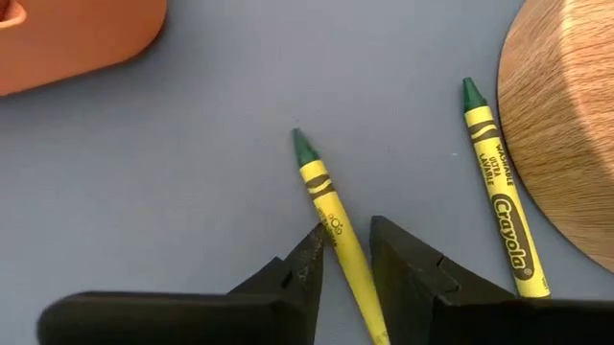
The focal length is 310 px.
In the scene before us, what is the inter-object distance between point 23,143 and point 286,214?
96 millimetres

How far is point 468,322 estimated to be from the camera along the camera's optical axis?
0.152ft

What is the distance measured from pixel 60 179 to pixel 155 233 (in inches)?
1.53

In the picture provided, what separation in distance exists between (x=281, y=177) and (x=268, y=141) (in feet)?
0.046

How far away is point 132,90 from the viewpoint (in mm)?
113

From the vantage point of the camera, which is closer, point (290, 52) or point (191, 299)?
point (191, 299)

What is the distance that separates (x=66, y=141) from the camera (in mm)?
109

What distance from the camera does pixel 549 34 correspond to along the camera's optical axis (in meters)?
0.092

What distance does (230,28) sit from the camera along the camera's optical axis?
0.117 meters

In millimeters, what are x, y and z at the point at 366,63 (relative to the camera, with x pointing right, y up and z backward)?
(22, 42, -117)

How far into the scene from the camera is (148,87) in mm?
113

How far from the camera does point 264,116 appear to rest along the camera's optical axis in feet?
0.370

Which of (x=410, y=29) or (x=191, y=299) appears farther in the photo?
(x=410, y=29)

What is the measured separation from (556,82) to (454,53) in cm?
4.0

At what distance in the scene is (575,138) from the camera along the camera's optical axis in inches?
3.39

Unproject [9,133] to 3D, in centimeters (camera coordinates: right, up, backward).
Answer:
(-10.6, 1.5, -10.9)
